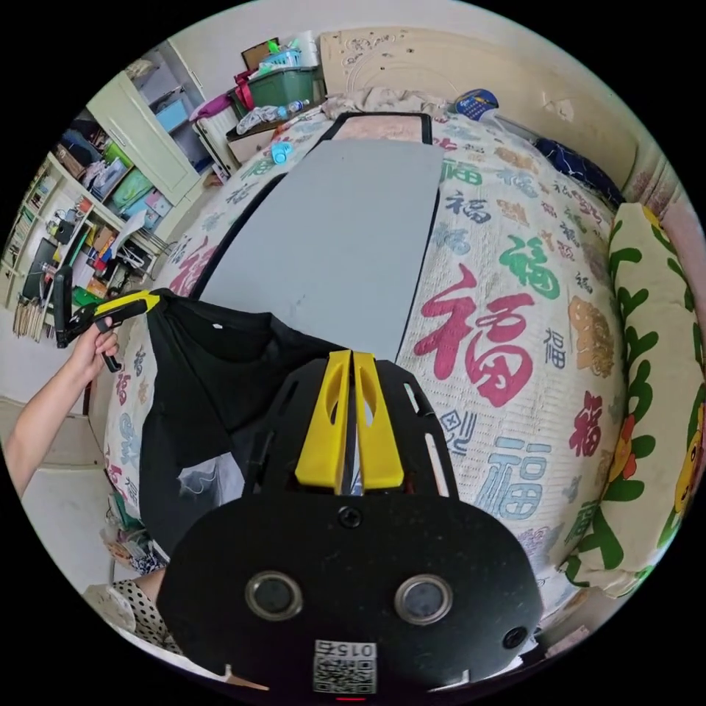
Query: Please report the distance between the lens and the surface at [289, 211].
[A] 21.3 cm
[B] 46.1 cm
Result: B
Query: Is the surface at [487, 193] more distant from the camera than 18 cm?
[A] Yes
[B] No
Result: A
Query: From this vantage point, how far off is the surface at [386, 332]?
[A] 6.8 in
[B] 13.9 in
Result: B
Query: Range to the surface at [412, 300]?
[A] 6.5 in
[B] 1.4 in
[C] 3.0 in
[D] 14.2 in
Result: D
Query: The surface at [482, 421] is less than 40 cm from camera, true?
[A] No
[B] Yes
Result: B
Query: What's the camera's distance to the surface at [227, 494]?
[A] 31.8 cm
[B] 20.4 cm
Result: A
